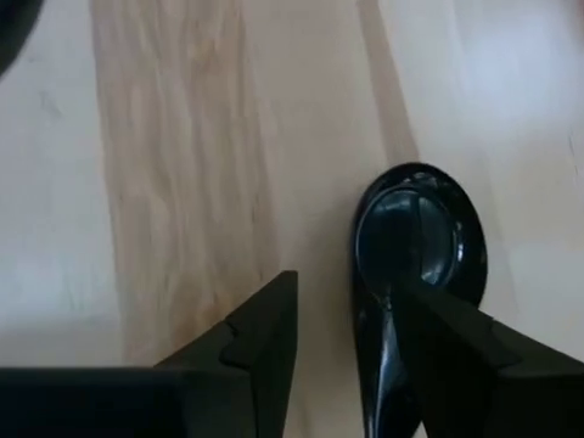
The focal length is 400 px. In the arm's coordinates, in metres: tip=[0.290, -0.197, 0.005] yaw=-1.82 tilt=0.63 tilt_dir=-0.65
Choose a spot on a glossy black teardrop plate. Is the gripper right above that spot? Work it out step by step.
Glossy black teardrop plate: at (425, 237)
Going straight down, the gripper lands at: (329, 294)
Gap right in the picture ≈ 0.028 m
Gap up in the picture ≈ 0.017 m
Picture right, in the arm's axes = (cos(yaw), sin(yaw)) = (cos(-1.82), sin(-1.82)) = (-0.247, -0.969)
Picture up, in the arm's axes = (-sin(yaw), cos(yaw)) = (0.969, -0.247)
Move = gap right × picture right + gap up × picture up = 0.028 × (-0.247, -0.969) + 0.017 × (0.969, -0.247) = (0.010, -0.031) m
New position = tip + move = (0.290, -0.197) + (0.010, -0.031) = (0.300, -0.228) m
Length of the move = √(0.010² + (-0.031)²) = 0.033 m
Lined up (within 0.02 m)? 0.033 ≥ 0.02, so no
